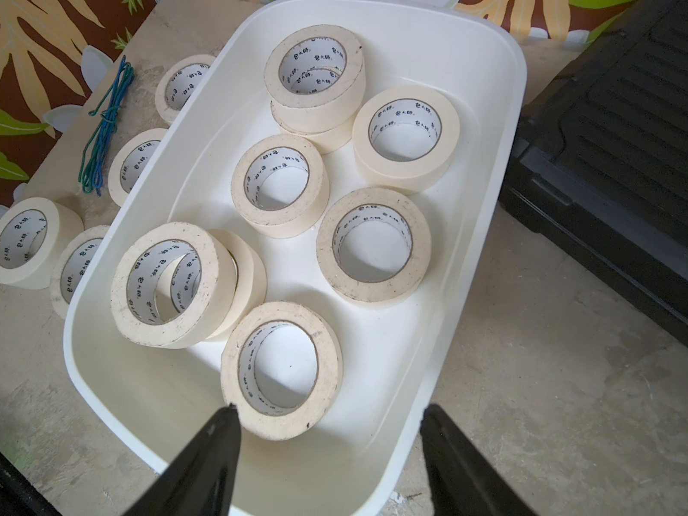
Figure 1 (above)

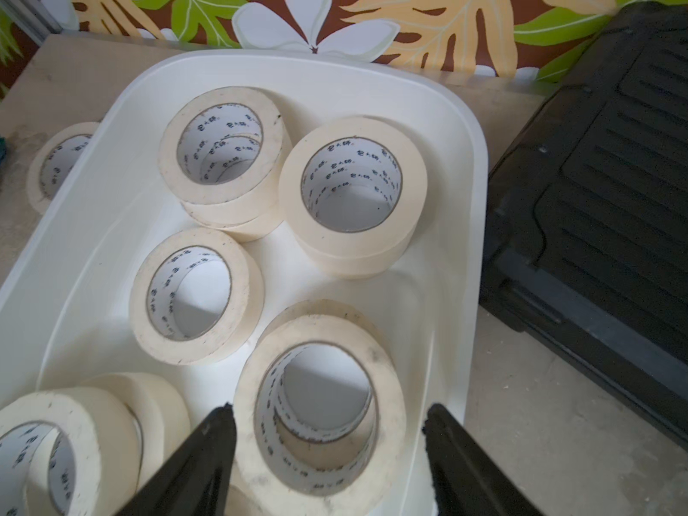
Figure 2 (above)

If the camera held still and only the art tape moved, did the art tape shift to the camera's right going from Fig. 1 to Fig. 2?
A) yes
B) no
B) no
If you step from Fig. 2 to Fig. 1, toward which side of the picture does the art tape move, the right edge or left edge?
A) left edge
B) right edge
B) right edge
